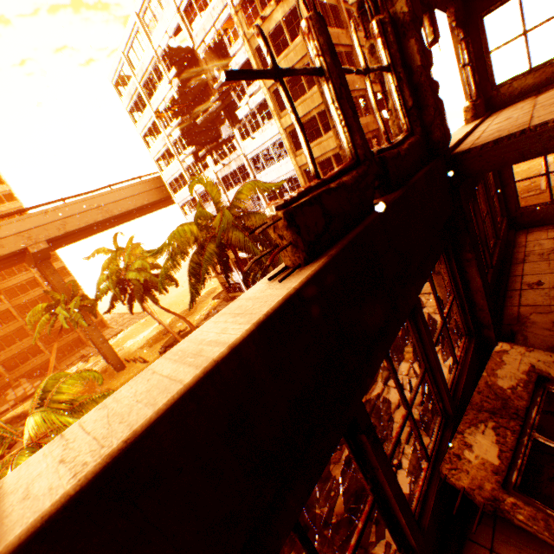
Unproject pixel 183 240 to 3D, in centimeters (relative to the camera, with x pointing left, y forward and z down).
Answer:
(414, 1232, -164)

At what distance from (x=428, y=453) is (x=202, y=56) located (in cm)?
2971

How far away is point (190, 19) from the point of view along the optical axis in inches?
874

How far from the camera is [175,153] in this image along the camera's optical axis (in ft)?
103

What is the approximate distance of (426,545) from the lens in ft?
7.88

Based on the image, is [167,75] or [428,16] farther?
[167,75]

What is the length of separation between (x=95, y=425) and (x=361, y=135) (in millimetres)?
2568

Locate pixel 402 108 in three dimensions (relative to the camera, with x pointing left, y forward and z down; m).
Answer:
(-1.46, 3.20, -1.95)

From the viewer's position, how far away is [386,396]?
482 inches

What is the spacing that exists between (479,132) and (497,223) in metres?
3.51

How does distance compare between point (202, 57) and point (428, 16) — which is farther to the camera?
point (202, 57)

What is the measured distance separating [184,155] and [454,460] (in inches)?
1345

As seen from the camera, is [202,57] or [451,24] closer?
[451,24]

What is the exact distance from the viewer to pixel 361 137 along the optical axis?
232 centimetres

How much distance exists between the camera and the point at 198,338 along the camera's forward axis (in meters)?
1.37

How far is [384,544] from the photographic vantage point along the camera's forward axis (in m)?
7.83

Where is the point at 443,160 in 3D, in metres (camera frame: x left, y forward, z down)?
(-2.08, 3.46, -1.45)

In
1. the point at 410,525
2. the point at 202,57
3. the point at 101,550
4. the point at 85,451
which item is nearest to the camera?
the point at 101,550

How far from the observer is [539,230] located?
6.79 metres

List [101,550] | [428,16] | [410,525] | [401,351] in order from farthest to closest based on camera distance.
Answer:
[401,351] → [428,16] → [410,525] → [101,550]

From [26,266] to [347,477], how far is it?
56489mm

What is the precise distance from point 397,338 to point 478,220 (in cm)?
1332

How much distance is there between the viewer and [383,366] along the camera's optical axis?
14.1 meters
